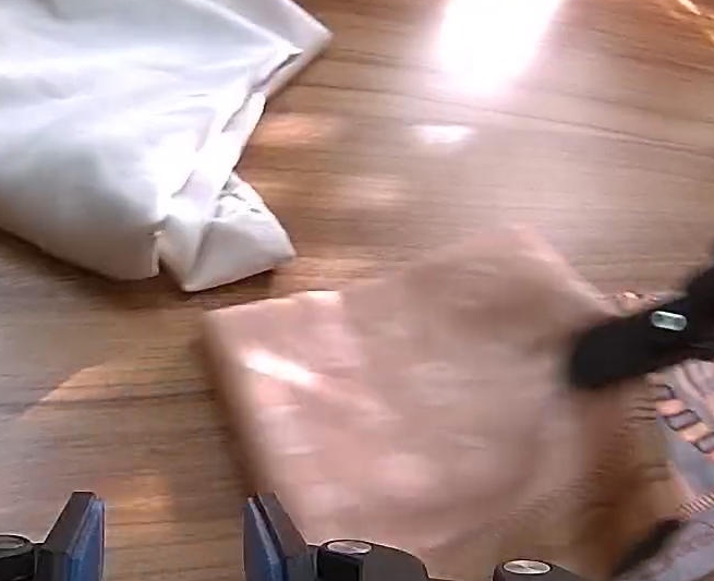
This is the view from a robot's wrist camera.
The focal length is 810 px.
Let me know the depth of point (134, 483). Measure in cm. 22.8
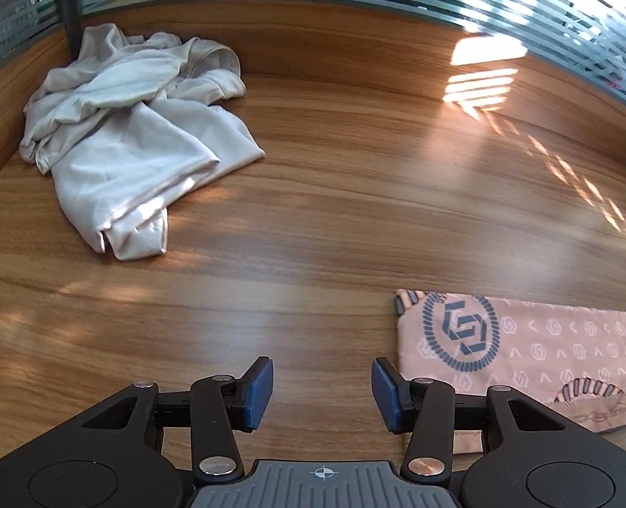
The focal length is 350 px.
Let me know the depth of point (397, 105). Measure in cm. 49.5
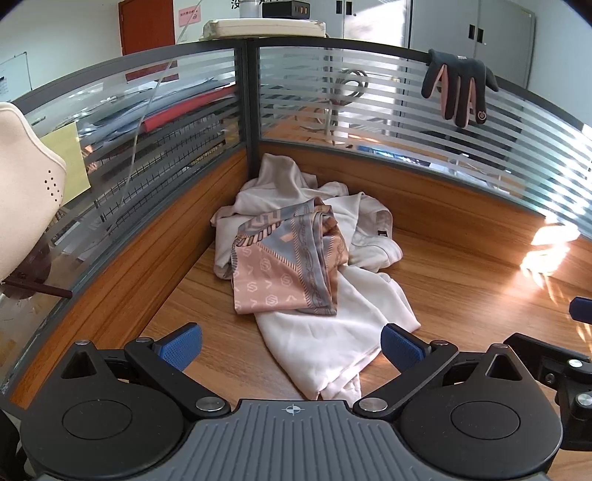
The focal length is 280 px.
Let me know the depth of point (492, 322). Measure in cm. 38.1
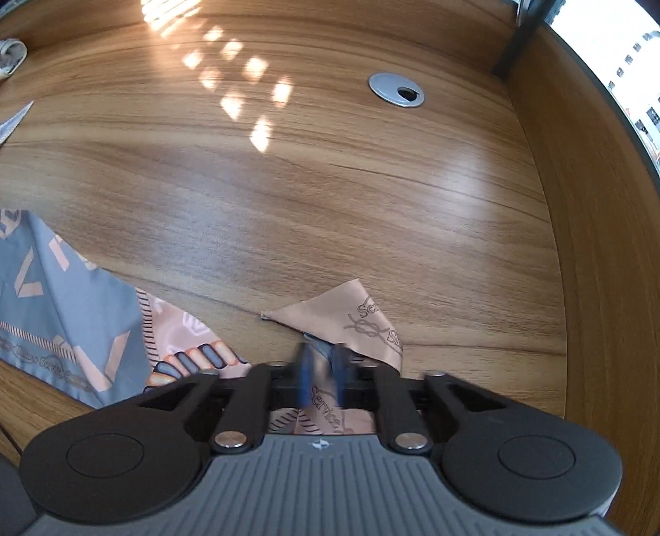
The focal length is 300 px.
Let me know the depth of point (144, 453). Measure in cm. 4.6
